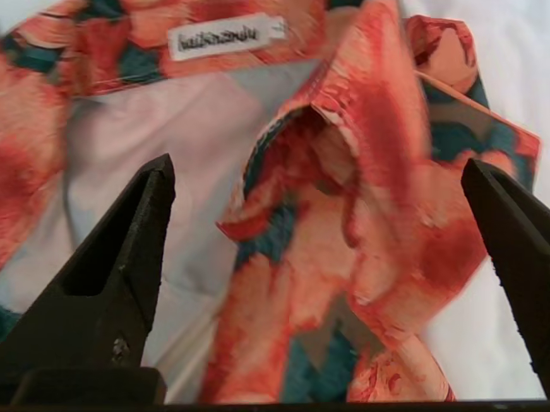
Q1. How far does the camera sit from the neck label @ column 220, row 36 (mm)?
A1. 205 mm

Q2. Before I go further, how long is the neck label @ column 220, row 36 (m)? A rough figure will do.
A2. 0.06 m

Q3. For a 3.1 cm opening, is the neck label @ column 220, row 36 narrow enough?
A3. yes

